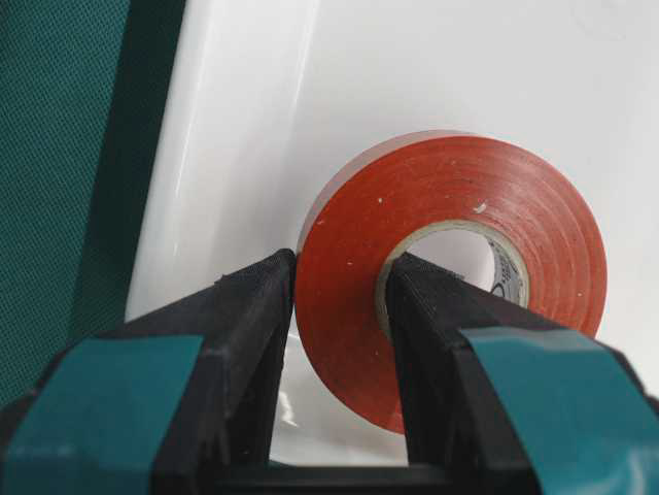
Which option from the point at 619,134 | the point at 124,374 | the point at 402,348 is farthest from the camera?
the point at 619,134

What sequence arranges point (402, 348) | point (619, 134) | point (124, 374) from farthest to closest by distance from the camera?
1. point (619, 134)
2. point (402, 348)
3. point (124, 374)

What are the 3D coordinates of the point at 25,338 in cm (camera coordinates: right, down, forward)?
(-9.8, 3.2, 21.8)

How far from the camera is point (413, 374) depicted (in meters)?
0.119

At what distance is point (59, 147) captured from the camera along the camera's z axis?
0.691 ft

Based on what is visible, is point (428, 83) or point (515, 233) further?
point (428, 83)

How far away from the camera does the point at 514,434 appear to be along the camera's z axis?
0.235ft

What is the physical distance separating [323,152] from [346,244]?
0.069 metres

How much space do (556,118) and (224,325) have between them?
136 millimetres

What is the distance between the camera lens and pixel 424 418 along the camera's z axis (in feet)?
0.357

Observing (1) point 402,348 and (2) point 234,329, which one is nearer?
(2) point 234,329

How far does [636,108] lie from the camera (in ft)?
0.621

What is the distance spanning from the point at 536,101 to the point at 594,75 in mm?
18

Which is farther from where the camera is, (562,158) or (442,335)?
(562,158)

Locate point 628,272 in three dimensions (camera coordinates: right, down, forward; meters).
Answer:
(0.092, 0.009, 0.193)

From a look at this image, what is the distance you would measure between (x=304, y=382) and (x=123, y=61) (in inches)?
4.57

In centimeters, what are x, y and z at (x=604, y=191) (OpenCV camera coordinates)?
(8.4, -1.5, 19.2)

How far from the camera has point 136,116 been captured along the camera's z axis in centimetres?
20.8

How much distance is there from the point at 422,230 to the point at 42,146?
0.444 feet

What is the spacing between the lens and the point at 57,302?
21.6cm

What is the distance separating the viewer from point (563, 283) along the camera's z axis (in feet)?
0.462

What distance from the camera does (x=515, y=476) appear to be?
0.068 meters
